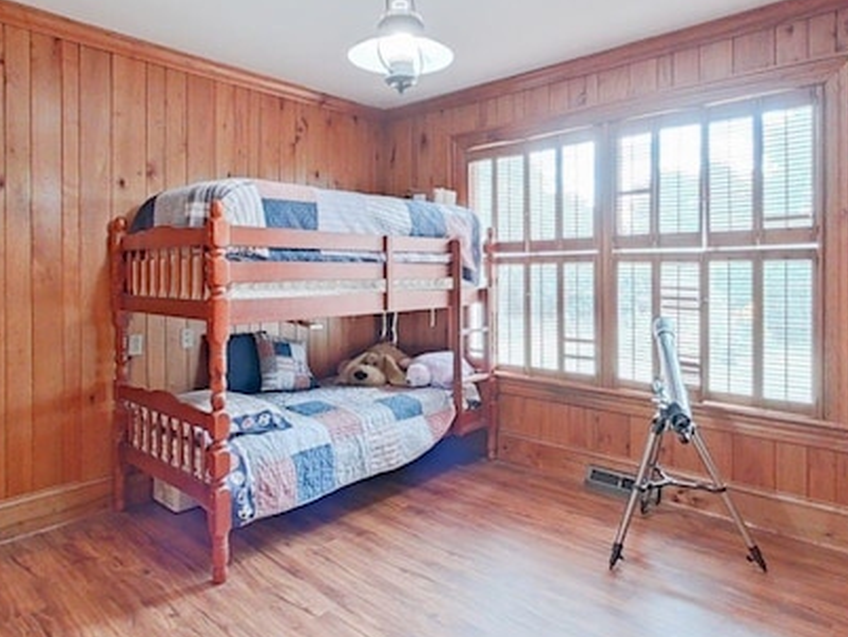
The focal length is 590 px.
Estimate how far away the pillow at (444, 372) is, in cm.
379.7
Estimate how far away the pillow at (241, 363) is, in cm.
355.5
